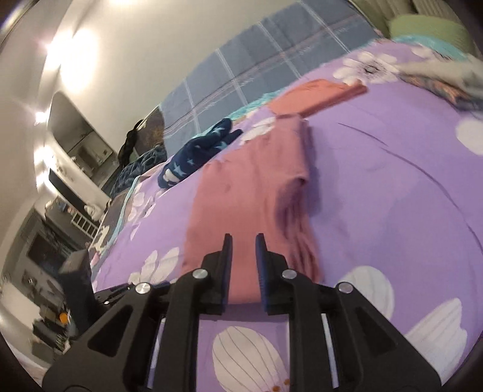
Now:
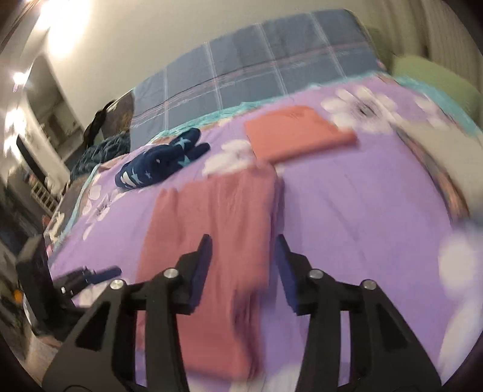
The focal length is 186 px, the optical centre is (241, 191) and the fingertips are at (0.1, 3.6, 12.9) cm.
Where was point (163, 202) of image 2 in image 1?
[209, 170]
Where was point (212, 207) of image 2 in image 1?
[253, 158]
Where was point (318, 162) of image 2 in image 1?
[335, 108]
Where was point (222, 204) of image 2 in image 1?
[261, 154]
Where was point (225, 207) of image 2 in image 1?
[264, 154]
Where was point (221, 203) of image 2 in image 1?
[260, 153]
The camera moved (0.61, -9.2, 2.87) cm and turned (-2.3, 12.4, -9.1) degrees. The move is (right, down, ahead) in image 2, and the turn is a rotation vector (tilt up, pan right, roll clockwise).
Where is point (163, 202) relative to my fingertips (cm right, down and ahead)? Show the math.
In image 1: (209, 170)
Lens distortion: small
With the camera's turn undone = (209, 170) rotated by (2.3, -12.4, 9.1) degrees = (170, 152)
Disparity in y = 152 - 202 = -50 px
Pixels from centre = 152 - 191 = -39 px
Depth = (focal length * move down - pixels from centre * move ahead) / disparity = (186 * (-9.2) - (-39) * 2.87) / (-50) = (-1711.2 - (-111.93)) / (-50) = -1599.27 / (-50) = 32.0 cm
Right of the camera ~ -14.3 cm
Down from the camera ~ 2.1 cm
From the fingertips = (right, down, depth) - fingertips = (-14.3, 2.1, 32.0) - (0.1, 3.6, 12.9) = (-14.4, -1.5, 19.1) cm
Between the fingers? no
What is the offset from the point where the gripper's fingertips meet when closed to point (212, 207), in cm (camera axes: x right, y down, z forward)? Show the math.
In image 1: (253, 158)
Lens distortion: small
With the camera's turn undone = (253, 158) rotated by (2.3, -12.4, 9.1) degrees = (218, 149)
Disparity in y = 149 - 207 = -58 px
Pixels from centre = 149 - 191 = -42 px
Depth = (focal length * move down - pixels from centre * move ahead) / disparity = (186 * (-9.2) - (-42) * 2.87) / (-58) = (-1711.2 - (-120.54)) / (-58) = -1590.66 / (-58) = 27.4 cm
Right of the camera = (x - centre x) * depth / focal length = (212 - 241) * 27.4 / 186 = -4.3 cm
Down from the camera = (y - centre y) * depth / focal length = (207 - 191) * 27.4 / 186 = 2.4 cm
From the fingertips = (right, down, depth) - fingertips = (-4.3, 2.4, 27.4) - (0.1, 3.6, 12.9) = (-4.4, -1.2, 14.5) cm
Between the fingers? no
